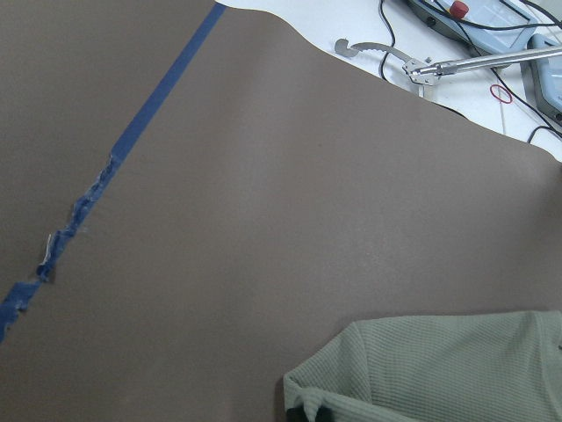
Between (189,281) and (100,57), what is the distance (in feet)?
0.580

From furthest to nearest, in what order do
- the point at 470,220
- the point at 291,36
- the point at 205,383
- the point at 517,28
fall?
the point at 517,28 → the point at 291,36 → the point at 470,220 → the point at 205,383

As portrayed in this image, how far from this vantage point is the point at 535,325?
0.932ft

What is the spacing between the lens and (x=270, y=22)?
36.6 cm

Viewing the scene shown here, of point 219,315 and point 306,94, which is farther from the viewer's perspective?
point 306,94

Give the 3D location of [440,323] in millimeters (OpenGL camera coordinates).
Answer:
(101, -70, -259)

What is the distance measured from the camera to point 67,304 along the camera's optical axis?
197 mm

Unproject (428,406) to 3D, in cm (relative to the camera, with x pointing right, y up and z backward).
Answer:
(8.2, -10.8, -22.8)

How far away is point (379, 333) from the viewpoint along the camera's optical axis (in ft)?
0.780

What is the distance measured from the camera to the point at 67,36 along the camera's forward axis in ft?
0.940

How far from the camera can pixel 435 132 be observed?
14.46 inches

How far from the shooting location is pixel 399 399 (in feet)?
0.736

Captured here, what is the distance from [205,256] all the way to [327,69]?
0.719 feet

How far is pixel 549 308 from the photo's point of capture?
0.299 meters

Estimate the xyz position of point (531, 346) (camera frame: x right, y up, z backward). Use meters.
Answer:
(0.169, -0.090, -0.274)

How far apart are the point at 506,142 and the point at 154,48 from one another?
1.081ft

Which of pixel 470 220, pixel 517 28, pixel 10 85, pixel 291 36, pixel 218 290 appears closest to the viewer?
pixel 218 290

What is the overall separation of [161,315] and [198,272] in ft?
0.102

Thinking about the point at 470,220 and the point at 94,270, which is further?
the point at 470,220

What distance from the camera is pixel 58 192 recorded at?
0.225m

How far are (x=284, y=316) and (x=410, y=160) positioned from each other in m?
0.180

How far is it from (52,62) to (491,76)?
0.657m

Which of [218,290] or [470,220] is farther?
[470,220]
